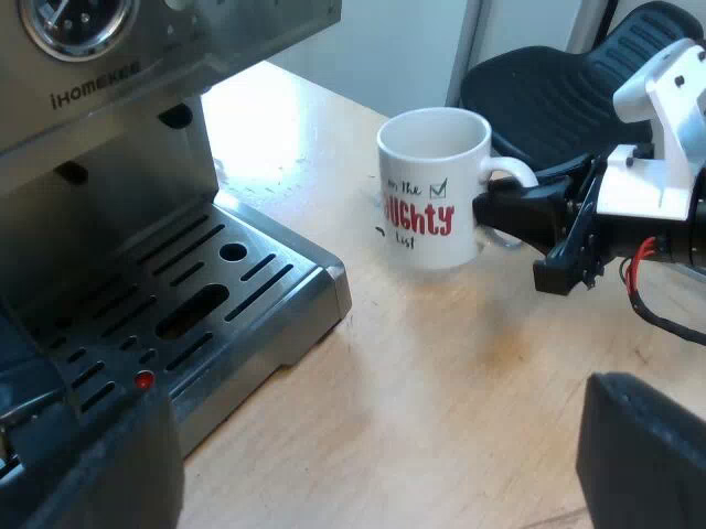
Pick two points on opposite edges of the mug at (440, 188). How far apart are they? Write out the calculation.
Physical size ≈ 10.8 cm
Endpoints: (382, 193), (536, 180)
Apparent size = √((536 − 382)² + (193 − 180)²) = 155 px
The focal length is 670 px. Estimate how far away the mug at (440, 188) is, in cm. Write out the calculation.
Distance from the camera = focal length × physical size / apparent size = 670 × 10.8 / 155 = 46.7 cm
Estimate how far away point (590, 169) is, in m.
0.419
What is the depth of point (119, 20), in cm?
23.4
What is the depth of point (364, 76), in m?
1.491
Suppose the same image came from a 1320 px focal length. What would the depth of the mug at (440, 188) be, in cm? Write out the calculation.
Distance from the camera = focal length × physical size / apparent size = 1320 × 10.8 / 155 = 92.0 cm
